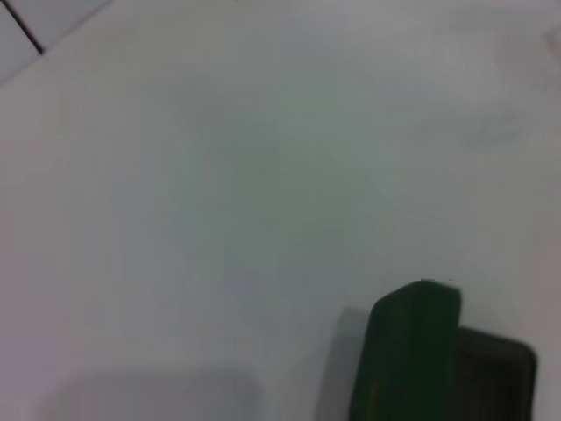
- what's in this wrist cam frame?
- A blurry view of a plain pale surface with soft shadows, and a dark green and black object poking in at the bottom right.
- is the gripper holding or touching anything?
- Can't tell from this view.
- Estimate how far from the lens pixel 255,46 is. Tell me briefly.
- Around 0.366 m.
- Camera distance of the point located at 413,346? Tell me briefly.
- Roughly 0.218 m.
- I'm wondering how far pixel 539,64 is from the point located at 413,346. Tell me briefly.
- I get 0.221 m.
